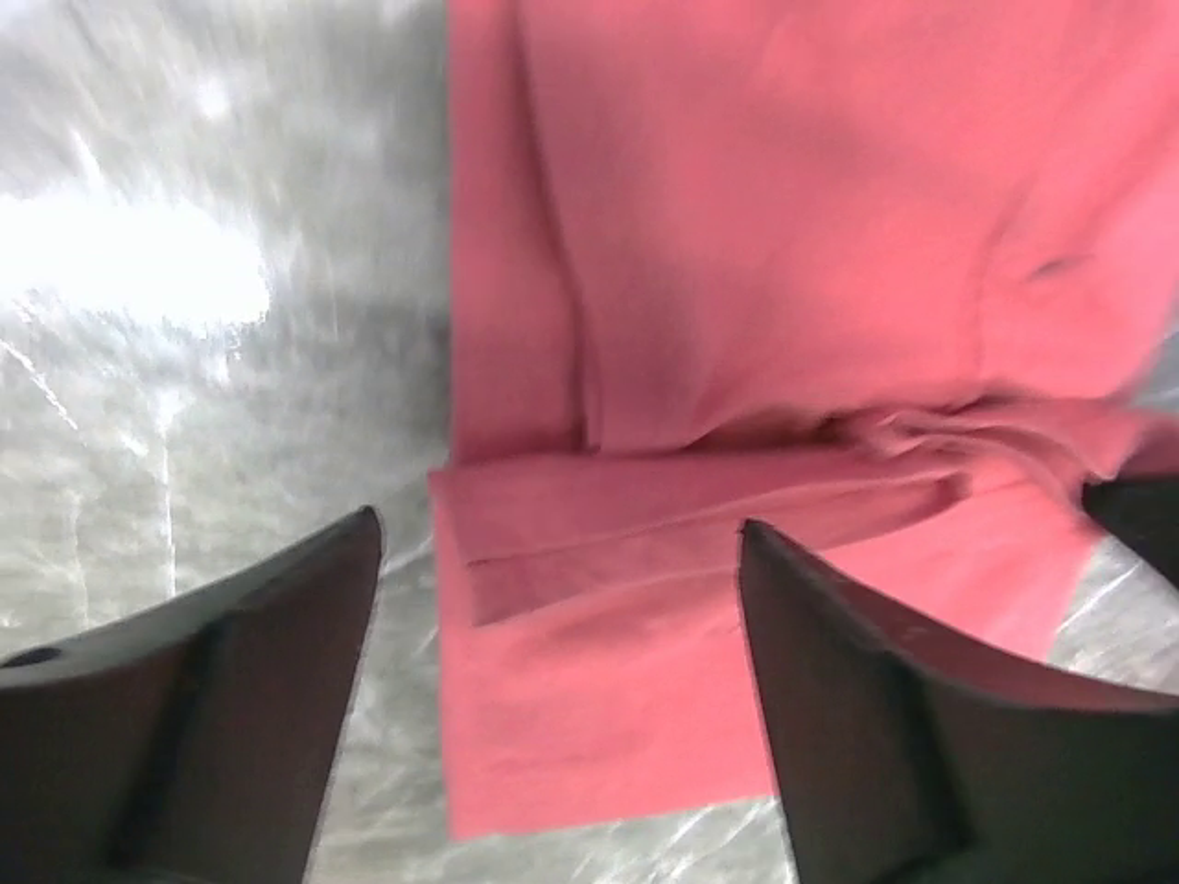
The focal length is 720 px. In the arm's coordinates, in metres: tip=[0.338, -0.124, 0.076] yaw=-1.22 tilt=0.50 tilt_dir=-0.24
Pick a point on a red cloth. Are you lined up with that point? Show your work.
Red cloth: pixel (820, 267)
Where the gripper would land: (508, 425)
Error right in the picture ≈ 0.084 m
Error up in the picture ≈ 0.040 m
Picture right, in the arm's axes = (cos(yaw), sin(yaw)) = (cos(-1.22), sin(-1.22)) = (0.344, -0.939)
Picture up, in the arm's axes = (-sin(yaw), cos(yaw)) = (0.939, 0.344)
Move = error right × picture right + error up × picture up = 0.084 × (0.344, -0.939) + 0.040 × (0.939, 0.344) = (0.066, -0.065) m
Target = tip + move = (0.338, -0.124) + (0.066, -0.065) = (0.404, -0.189) m
Length of the move = √(0.066² + (-0.065)²) = 0.093 m
Lined up (within 0.02 m)? 0.093 ≥ 0.02, so no
